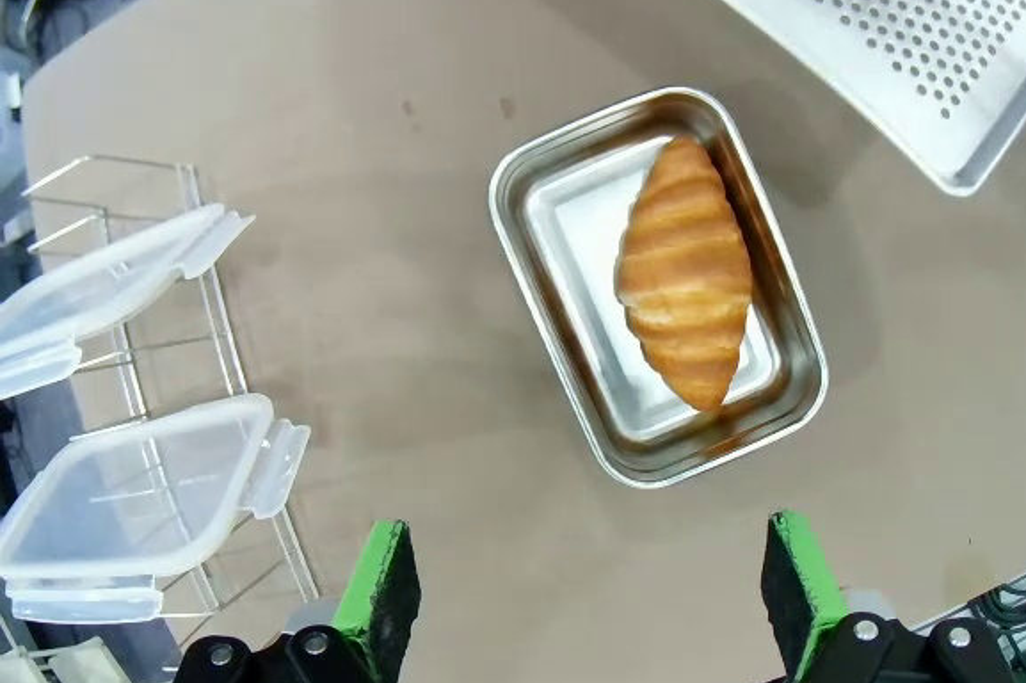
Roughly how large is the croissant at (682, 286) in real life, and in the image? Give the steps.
True span ≈ 12.4 cm
Opposite edges: (665, 382), (707, 154)
Span in the image = √((707 - 665)² + (382 - 154)²) = 232 px
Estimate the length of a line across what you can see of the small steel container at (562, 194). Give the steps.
True span ≈ 13.0 cm
Opposite edges: (543, 337), (780, 235)
Span in the image = √((780 - 543)² + (337 - 235)²) = 258 px
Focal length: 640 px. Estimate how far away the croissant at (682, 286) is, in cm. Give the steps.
Depth = focal length · true span / span in the image = 640 · 12.4 / 232 = 34.2 cm
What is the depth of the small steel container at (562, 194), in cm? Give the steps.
Depth = focal length · true span / span in the image = 640 · 13.0 / 258 = 32.2 cm
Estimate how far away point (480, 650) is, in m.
0.396
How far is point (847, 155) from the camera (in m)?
0.350
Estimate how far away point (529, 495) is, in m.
0.381
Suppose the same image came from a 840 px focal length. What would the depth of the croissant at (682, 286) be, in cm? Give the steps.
Depth = focal length · true span / span in the image = 840 · 12.4 / 232 = 44.9 cm
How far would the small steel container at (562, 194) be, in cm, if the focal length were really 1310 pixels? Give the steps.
Depth = focal length · true span / span in the image = 1310 · 13.0 / 258 = 66.0 cm
